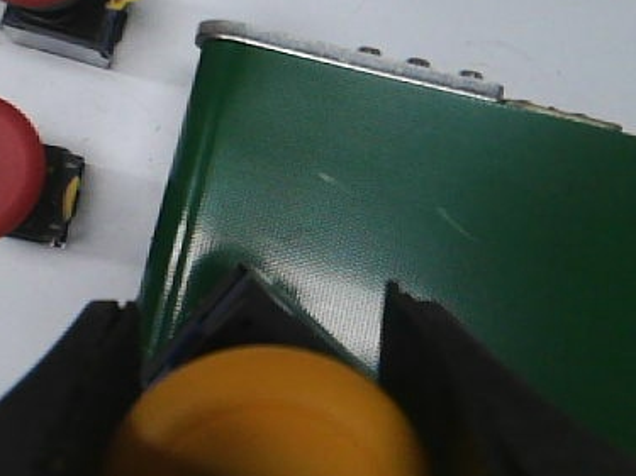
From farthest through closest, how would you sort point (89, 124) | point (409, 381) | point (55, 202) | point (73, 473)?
point (89, 124)
point (55, 202)
point (409, 381)
point (73, 473)

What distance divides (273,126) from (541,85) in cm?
12.4

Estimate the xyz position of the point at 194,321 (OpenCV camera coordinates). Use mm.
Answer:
(-24, 16, 160)

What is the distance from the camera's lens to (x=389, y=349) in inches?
5.40

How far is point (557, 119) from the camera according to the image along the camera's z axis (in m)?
0.222

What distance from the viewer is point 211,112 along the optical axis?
8.32 inches

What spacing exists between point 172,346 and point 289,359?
0.058 m

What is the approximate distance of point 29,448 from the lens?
83mm

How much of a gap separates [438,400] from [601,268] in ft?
0.408

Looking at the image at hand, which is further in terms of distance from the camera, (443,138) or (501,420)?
(443,138)

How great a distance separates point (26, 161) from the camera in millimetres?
198

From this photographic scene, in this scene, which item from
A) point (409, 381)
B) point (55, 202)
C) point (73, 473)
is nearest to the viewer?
point (73, 473)

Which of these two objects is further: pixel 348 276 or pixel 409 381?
pixel 348 276

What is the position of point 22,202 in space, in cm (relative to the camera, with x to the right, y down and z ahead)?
(-7.2, -0.9, 19.9)

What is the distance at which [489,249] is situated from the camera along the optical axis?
0.715 ft

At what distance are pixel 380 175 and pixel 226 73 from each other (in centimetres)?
4.8

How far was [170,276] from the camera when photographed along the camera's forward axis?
208 millimetres

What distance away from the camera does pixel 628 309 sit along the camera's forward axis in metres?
0.221

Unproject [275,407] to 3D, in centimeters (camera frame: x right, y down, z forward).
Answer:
(-0.5, 2.0, 10.1)

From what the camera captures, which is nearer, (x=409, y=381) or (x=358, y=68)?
(x=409, y=381)

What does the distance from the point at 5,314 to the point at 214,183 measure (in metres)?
0.102

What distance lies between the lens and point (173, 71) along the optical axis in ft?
0.913

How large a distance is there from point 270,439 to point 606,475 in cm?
3.7
